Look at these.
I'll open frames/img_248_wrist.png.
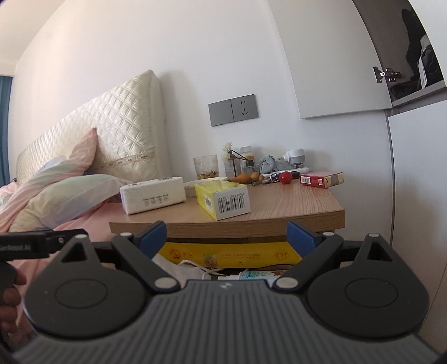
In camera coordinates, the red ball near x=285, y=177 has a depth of 47 centimetres.
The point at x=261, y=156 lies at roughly 71 centimetres from the camera.
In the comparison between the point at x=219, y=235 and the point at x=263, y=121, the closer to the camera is the point at x=219, y=235.
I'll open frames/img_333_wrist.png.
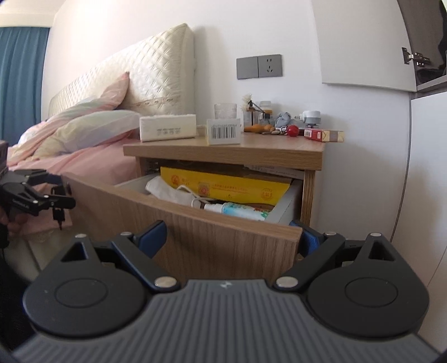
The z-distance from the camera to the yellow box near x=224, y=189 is 39 centimetres.
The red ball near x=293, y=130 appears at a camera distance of 48 centimetres.
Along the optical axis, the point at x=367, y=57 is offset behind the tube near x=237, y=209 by 15 centimetres.
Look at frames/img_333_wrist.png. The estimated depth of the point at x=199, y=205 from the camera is 39 centimetres.
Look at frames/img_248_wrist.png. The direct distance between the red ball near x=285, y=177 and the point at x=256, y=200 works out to 14 centimetres.
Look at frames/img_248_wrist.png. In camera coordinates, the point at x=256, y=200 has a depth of 37 centimetres.
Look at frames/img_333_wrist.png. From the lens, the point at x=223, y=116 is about 66 centimetres away.
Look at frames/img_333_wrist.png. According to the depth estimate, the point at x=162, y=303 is 5 centimetres from the camera.
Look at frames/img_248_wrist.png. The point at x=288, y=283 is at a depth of 6 centimetres.
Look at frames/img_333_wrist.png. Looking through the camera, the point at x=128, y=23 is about 91 centimetres away.
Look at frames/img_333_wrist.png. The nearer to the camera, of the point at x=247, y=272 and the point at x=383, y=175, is the point at x=247, y=272.
